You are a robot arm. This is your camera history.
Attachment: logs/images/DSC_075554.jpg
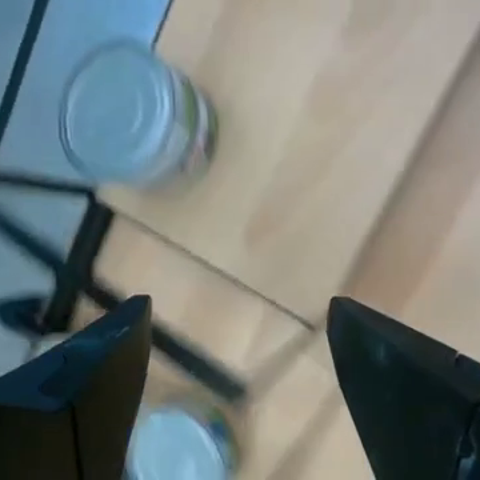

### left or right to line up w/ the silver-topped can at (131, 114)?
left

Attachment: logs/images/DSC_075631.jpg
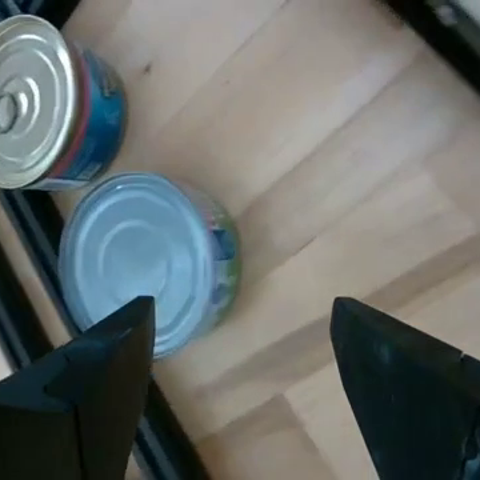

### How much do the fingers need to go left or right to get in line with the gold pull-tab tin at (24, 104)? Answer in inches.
left: 3.7 inches

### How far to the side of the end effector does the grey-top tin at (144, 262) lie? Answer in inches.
left: 1.3 inches

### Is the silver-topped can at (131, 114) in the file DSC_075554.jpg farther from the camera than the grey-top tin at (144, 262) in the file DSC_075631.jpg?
yes

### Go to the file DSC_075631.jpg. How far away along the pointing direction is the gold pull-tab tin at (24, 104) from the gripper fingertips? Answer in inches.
about 5.0 inches

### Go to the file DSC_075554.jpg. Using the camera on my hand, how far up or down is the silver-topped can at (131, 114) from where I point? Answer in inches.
up: 1.6 inches

